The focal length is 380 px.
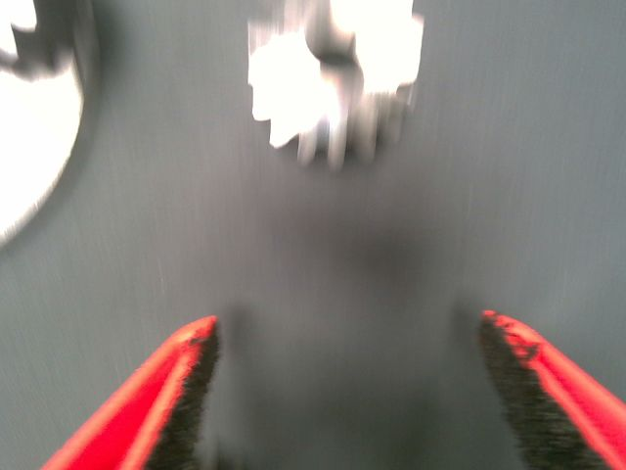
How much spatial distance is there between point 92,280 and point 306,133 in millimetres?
83

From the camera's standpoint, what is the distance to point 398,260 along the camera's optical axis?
120 millimetres

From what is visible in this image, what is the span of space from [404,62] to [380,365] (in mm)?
96

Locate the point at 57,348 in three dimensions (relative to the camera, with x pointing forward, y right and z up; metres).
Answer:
(0.123, -0.087, -0.039)

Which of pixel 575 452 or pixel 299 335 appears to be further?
pixel 299 335

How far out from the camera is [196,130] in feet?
0.369

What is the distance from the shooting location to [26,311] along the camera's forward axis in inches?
4.75

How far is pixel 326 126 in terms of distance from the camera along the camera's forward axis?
10.2 cm

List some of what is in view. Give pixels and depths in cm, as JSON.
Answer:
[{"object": "small gear", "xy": [332, 74], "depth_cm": 9.9}]

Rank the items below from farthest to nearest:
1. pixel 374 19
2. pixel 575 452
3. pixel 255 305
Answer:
pixel 255 305, pixel 374 19, pixel 575 452

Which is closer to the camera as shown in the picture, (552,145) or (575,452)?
(575,452)

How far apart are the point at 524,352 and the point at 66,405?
141mm

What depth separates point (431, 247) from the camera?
120 millimetres

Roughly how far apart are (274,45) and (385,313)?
8.7cm

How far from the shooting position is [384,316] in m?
0.123

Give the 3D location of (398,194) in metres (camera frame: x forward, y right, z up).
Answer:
(0.117, 0.025, 0.011)

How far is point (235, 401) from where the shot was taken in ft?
0.425

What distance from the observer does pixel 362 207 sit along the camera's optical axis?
0.117m
